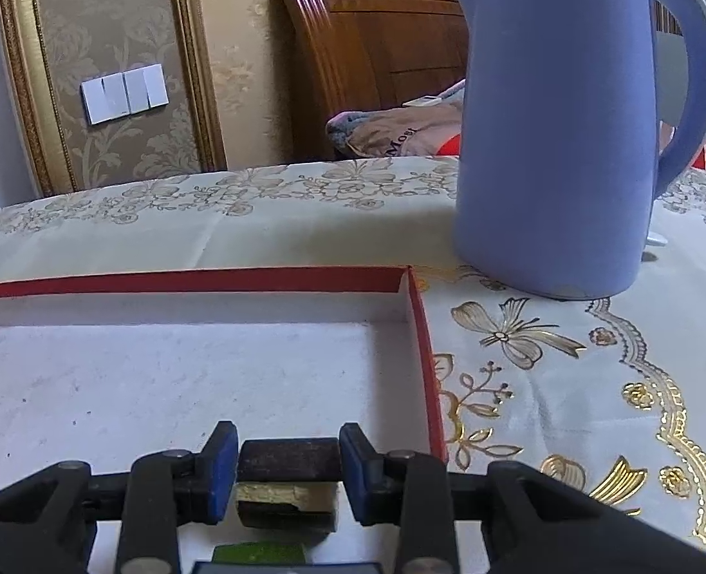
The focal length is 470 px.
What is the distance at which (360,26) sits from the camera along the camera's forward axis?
3.682 feet

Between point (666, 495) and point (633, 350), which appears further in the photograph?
point (633, 350)

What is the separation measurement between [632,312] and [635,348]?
41 millimetres

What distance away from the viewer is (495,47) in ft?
0.855

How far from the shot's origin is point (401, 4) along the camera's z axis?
3.985 ft

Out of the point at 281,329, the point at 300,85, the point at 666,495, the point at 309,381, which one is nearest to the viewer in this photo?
the point at 666,495

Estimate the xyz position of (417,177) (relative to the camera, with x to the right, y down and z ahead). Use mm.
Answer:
(69, -114, 492)

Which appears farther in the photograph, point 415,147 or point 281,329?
point 415,147

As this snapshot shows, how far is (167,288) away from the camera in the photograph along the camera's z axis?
0.267 m

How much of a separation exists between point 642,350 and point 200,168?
96.2 cm

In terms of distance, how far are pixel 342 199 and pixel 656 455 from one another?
34.5cm

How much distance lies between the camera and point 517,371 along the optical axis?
23.4 centimetres

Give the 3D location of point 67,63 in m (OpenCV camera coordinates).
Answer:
(-0.518, -0.436, 0.717)

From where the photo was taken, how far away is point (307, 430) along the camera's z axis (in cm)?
20.4

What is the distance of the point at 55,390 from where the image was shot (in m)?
0.226

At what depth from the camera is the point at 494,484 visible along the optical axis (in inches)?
3.28

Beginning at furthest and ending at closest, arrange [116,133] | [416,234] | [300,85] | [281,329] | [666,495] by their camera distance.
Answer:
[300,85]
[116,133]
[416,234]
[281,329]
[666,495]

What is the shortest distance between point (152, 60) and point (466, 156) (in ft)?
2.609

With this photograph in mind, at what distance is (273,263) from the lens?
344 mm

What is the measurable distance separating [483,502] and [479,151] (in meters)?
0.258

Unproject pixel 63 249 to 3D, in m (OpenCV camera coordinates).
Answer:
(-0.270, -0.039, 0.392)

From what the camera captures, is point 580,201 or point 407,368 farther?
point 580,201

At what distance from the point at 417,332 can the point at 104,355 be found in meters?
0.178
